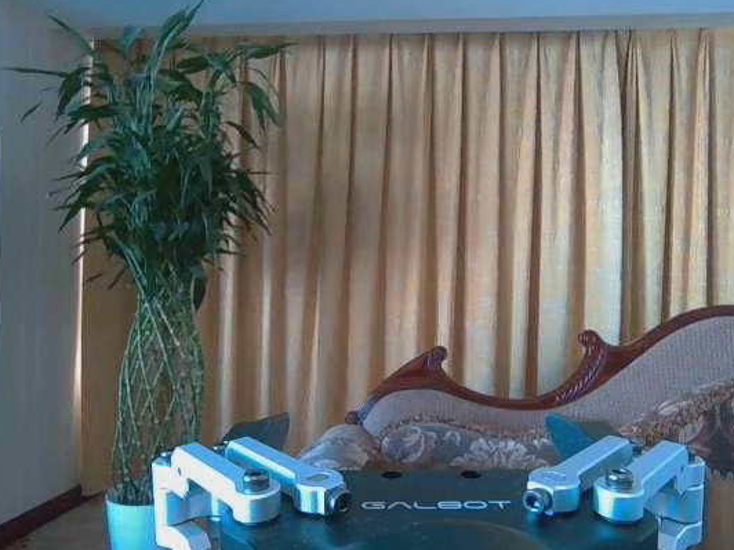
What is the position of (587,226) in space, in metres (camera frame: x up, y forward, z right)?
(0.224, 2.486, 1.023)

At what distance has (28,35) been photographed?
2.45 m

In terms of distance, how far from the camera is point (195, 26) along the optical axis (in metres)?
2.56

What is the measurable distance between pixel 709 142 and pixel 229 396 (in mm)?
2570

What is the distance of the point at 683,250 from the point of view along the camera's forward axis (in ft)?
8.07

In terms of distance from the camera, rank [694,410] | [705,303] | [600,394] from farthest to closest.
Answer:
1. [705,303]
2. [600,394]
3. [694,410]

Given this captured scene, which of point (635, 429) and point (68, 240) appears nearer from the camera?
point (635, 429)

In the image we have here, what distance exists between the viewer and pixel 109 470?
2743 millimetres

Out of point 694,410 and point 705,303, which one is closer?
point 694,410

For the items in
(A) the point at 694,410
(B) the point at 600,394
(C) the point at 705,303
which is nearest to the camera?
(A) the point at 694,410

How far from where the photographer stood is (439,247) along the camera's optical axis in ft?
8.47

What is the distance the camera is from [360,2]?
2253 millimetres

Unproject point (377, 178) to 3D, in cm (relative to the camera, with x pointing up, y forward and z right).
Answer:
(46.4, 264.5, 5.2)

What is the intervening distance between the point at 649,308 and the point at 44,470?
2.91 meters

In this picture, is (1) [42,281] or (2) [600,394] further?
(1) [42,281]

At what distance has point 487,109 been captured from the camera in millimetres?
2574

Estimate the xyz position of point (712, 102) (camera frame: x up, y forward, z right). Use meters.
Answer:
(0.803, 2.472, 1.608)

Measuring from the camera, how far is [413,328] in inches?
100.87

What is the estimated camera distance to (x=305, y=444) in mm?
2578

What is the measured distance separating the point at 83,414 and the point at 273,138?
1678 millimetres

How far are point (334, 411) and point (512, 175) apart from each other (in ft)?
4.65

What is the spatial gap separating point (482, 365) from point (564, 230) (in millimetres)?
736

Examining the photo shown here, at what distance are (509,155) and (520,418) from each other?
1.28 m
